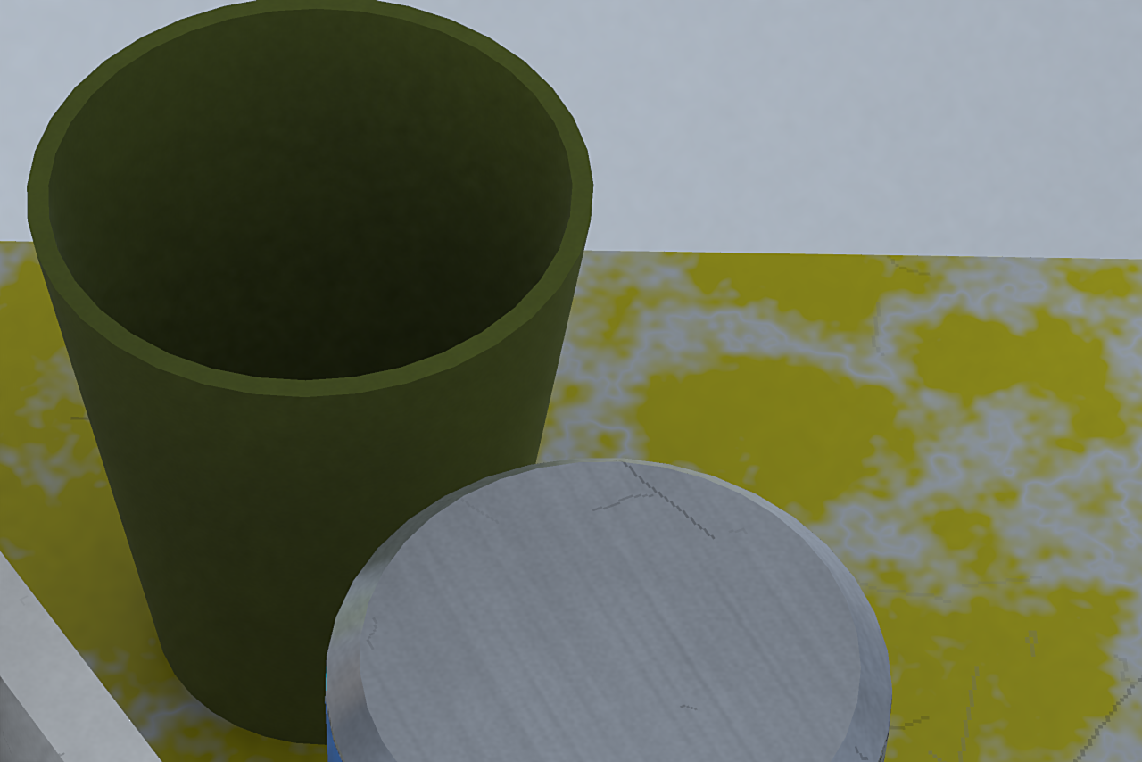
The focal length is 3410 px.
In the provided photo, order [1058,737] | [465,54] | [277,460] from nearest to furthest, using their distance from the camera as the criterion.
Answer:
1. [277,460]
2. [465,54]
3. [1058,737]

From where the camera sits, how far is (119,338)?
46.0 centimetres

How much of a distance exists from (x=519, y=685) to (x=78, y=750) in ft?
0.166

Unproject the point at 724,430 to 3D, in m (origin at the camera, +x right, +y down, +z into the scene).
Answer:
(0.026, 0.008, 0.579)

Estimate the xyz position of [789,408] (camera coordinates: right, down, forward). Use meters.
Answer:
(0.037, 0.005, 0.583)

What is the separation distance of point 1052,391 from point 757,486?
0.056 m

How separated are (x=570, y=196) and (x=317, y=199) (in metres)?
0.060

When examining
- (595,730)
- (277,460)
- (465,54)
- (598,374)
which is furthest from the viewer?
(598,374)

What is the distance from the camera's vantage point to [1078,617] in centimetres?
55.4

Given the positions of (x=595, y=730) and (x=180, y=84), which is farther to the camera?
(x=180, y=84)

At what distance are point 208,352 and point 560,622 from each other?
156mm

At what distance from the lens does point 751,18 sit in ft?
5.109

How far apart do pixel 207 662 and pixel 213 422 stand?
2.83 inches

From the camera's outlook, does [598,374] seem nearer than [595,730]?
No

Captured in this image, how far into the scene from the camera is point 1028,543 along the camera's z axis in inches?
22.22

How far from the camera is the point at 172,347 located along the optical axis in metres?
0.532

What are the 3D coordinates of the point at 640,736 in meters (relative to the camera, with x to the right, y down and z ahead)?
(0.008, 0.040, 0.386)

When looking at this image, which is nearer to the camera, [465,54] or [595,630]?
[595,630]

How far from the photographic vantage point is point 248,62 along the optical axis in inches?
20.04

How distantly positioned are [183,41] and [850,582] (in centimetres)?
15.1

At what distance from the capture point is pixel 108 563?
0.556 meters

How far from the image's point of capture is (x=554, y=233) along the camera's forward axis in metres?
0.495

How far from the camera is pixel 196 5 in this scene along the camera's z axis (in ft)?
5.094
